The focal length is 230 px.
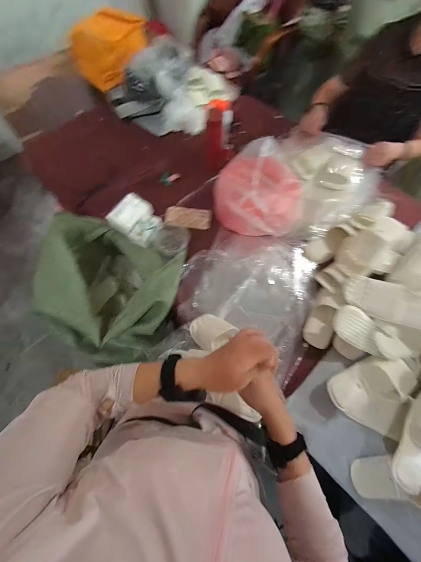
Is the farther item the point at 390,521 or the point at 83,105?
the point at 83,105

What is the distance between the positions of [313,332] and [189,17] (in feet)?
6.732

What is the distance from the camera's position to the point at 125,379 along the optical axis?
0.339 meters

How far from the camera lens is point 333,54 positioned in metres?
1.411

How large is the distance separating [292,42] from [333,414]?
1.972 m

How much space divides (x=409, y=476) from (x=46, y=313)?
1063 millimetres

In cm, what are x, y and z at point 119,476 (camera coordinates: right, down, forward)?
(-8.3, 17.8, 20.8)

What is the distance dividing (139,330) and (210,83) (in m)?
1.119

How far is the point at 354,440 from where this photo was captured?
2.001 feet

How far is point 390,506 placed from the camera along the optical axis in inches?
21.65

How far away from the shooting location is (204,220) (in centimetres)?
84.8

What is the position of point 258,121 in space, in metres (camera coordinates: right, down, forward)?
(0.223, -0.738, 1.055)

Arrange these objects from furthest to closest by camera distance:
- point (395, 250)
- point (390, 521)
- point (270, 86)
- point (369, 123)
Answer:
point (270, 86) → point (369, 123) → point (395, 250) → point (390, 521)

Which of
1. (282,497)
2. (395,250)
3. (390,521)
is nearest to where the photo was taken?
(282,497)

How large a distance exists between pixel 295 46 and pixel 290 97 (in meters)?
0.249

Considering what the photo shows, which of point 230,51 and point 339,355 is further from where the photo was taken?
point 230,51

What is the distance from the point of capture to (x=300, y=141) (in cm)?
92.2

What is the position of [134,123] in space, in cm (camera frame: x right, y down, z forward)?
(-34.8, -72.2, 104.3)

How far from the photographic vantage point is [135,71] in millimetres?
936

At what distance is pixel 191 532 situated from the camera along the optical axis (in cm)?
18.9

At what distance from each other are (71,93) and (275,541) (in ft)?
6.042

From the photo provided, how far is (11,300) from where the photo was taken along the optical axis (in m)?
1.301

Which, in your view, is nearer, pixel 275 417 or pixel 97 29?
pixel 275 417
